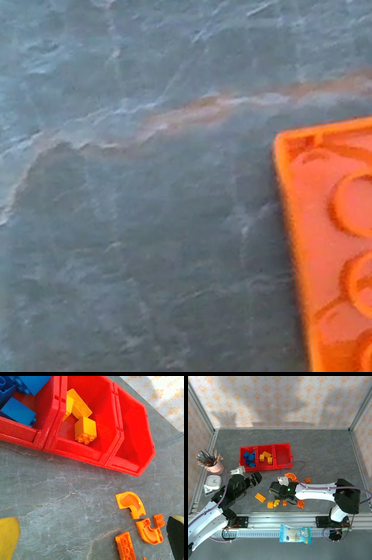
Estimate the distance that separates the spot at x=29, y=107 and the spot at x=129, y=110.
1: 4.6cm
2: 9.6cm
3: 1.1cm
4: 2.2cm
4
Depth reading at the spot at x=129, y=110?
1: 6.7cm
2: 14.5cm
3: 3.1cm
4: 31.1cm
2
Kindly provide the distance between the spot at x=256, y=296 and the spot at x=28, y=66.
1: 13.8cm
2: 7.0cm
2
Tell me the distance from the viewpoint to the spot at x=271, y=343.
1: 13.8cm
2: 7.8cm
1
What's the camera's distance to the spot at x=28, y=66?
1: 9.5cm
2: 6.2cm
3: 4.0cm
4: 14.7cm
4
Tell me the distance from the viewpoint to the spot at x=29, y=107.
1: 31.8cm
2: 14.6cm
2
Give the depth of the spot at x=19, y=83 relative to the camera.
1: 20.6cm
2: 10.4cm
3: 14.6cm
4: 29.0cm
3
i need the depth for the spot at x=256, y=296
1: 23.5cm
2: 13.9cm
2
